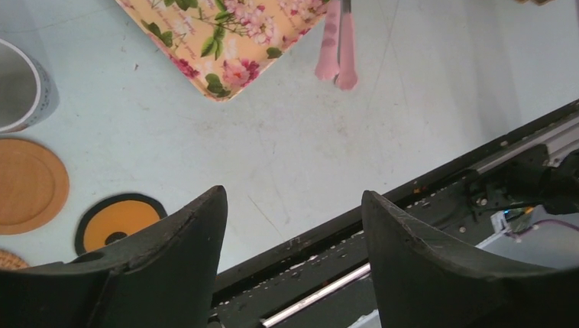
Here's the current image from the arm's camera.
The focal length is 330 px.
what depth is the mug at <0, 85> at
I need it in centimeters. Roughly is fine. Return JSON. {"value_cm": 29}
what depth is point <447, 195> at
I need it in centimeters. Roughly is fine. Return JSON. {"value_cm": 51}
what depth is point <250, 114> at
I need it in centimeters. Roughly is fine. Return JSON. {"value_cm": 39}
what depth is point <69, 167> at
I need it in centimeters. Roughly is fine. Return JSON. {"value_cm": 33}
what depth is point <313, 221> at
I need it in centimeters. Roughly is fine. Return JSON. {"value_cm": 43}
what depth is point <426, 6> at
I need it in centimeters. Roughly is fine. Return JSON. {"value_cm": 47}
